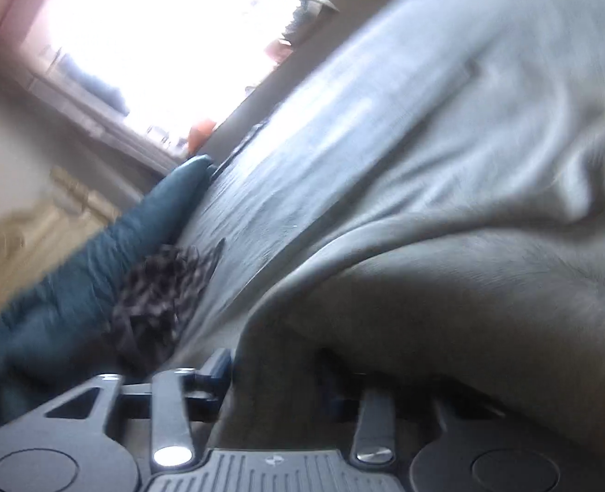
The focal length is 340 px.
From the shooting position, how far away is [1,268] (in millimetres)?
1073

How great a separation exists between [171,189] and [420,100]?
3.554ft

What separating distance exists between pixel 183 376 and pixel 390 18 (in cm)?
123.4

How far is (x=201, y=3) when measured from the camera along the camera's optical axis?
6.678 feet

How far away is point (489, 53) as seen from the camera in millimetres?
339

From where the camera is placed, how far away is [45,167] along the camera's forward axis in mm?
1614

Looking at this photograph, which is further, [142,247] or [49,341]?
[142,247]

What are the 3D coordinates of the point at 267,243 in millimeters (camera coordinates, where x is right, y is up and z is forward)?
(-50, 3, 493)

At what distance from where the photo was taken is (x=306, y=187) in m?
0.52

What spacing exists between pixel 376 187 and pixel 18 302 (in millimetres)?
1233

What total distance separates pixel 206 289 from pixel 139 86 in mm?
2180

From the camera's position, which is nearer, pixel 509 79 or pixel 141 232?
pixel 509 79

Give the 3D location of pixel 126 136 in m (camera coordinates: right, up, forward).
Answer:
(-1.092, 0.718, 1.914)

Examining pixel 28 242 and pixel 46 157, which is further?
pixel 46 157

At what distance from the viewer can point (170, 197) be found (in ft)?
4.04

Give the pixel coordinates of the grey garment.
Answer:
[462,234]

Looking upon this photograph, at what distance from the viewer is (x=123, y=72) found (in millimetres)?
1984

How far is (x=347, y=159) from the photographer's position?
46.1 centimetres
